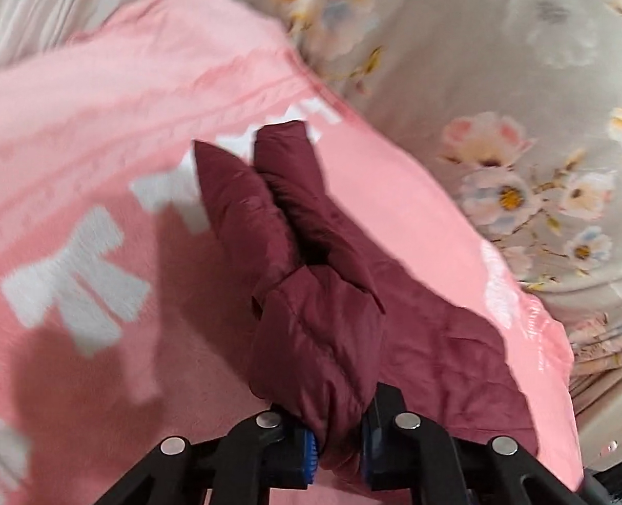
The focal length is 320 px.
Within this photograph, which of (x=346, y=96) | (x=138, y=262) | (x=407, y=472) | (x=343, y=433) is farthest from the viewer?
(x=346, y=96)

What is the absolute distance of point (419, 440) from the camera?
2.42 inches

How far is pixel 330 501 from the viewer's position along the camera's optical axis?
192 millimetres

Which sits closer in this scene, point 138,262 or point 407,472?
point 407,472

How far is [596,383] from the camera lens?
741 millimetres

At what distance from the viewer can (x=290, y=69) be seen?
0.619 metres

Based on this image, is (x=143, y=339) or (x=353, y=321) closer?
(x=353, y=321)

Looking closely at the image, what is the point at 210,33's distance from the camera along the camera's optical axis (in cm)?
46.2

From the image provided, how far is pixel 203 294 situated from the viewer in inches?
9.93

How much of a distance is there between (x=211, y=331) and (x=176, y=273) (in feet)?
0.192

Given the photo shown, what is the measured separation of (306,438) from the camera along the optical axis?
7.2 cm

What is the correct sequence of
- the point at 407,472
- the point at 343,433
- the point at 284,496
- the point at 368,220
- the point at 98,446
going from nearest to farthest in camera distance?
the point at 407,472, the point at 343,433, the point at 98,446, the point at 284,496, the point at 368,220

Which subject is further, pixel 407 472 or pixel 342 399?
pixel 342 399

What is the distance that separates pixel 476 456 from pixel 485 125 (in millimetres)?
716

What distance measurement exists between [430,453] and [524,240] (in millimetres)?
911

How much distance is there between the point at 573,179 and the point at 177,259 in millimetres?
845

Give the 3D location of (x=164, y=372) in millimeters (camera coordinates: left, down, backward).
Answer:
(105, 81, -194)

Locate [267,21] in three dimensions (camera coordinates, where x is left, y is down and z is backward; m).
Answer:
(0.114, -0.545, -0.591)

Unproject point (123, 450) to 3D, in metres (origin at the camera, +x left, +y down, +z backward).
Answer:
(0.121, 0.119, -0.142)

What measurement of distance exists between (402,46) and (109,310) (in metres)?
0.688

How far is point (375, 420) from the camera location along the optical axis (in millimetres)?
75

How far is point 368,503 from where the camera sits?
205 millimetres

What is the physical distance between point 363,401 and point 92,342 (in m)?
0.191
